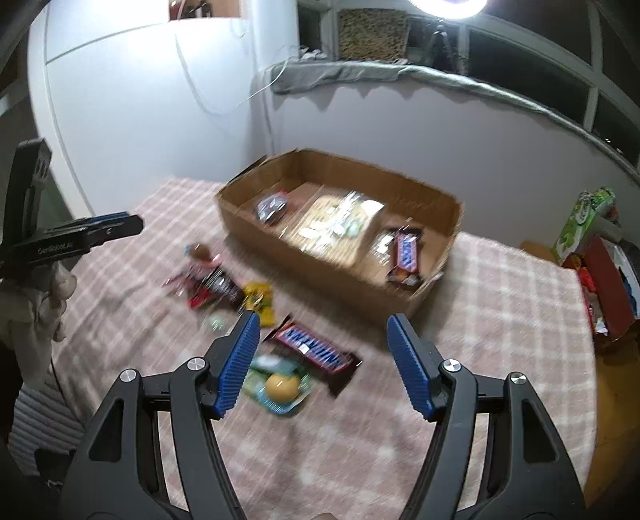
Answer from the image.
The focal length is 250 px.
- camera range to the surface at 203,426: 1.8 inches
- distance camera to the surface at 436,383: 2.6 inches
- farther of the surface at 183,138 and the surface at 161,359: the surface at 183,138
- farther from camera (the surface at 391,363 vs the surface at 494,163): the surface at 494,163
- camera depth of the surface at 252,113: 27.6 inches
